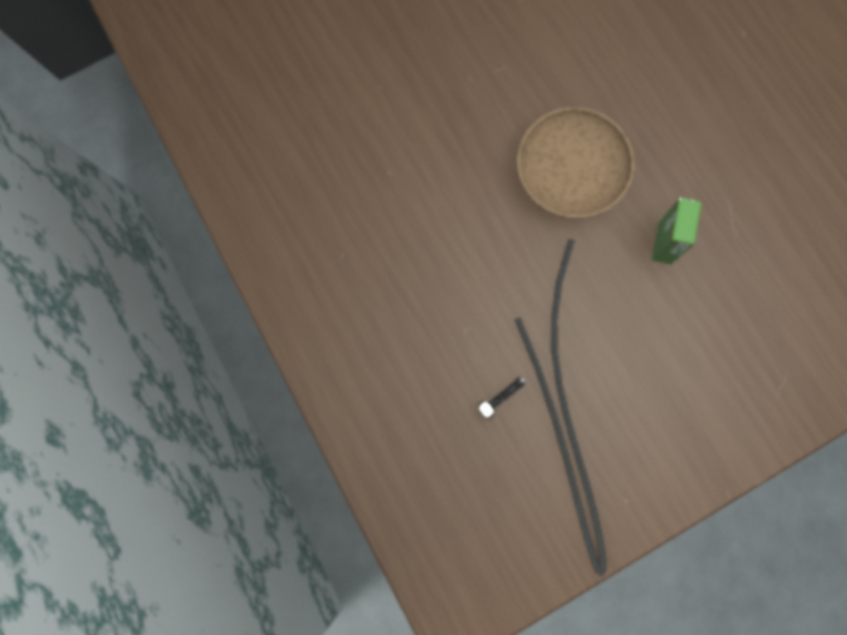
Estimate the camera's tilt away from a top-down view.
9°.
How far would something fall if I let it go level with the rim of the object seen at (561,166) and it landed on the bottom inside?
2 cm.
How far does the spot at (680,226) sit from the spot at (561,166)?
11 cm.
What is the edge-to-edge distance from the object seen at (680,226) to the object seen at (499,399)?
13 cm.
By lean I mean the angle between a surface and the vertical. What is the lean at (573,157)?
90°.
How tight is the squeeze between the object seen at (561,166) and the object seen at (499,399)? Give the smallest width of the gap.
11 cm.
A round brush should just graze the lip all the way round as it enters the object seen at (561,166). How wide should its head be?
8 cm.
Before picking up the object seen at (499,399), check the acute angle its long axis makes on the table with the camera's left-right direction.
38°.
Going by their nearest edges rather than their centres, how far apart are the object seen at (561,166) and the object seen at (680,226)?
3 cm.
